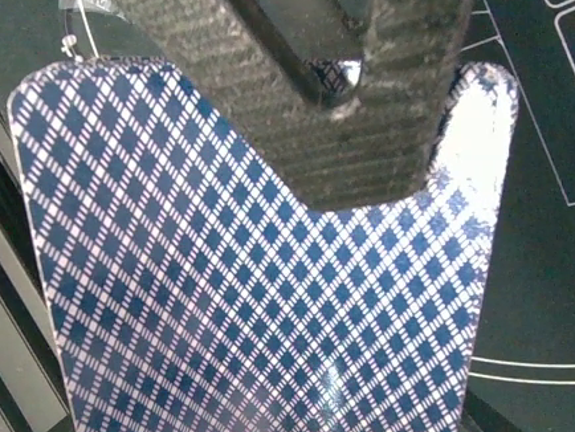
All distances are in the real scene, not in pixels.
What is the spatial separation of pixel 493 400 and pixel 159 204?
7.45 inches

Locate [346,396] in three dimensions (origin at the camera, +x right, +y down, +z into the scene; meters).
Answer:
(0.009, 0.026, 0.076)

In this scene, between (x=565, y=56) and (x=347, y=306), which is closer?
(x=347, y=306)

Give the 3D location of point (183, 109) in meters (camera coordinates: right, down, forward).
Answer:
(-0.013, -0.013, 0.062)

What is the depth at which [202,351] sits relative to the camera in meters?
0.07

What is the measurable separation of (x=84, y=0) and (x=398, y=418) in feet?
0.68

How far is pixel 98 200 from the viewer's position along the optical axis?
6.2cm

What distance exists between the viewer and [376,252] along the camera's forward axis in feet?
0.23

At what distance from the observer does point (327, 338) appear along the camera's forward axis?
0.07m

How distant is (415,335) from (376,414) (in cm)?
1.4

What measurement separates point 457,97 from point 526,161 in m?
0.16

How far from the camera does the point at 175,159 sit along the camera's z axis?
0.06 meters

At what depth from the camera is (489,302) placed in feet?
0.68

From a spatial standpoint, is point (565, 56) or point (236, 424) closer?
point (236, 424)

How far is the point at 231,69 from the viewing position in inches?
2.18

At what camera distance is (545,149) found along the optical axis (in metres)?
0.20

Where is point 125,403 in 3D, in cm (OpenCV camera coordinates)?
(-2.2, 2.6, 7.0)

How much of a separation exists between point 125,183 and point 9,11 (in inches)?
8.11

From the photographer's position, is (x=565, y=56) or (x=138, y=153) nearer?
(x=138, y=153)

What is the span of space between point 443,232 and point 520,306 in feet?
0.52

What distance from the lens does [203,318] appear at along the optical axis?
7.0 centimetres
